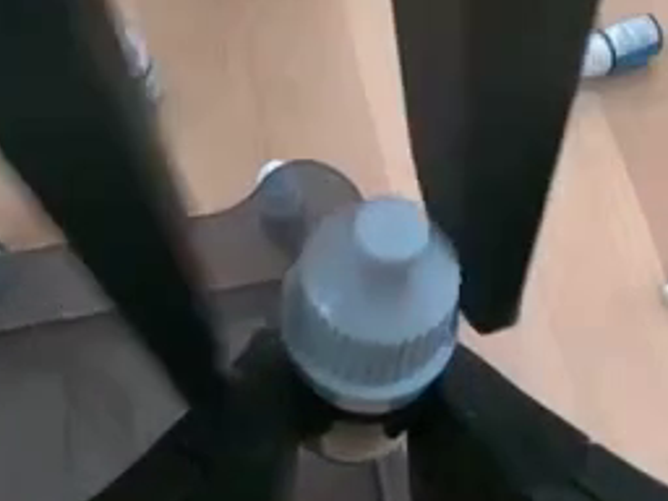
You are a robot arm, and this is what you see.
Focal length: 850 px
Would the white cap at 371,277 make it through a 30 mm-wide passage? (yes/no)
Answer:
yes
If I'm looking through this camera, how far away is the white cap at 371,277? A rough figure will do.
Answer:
about 79 mm
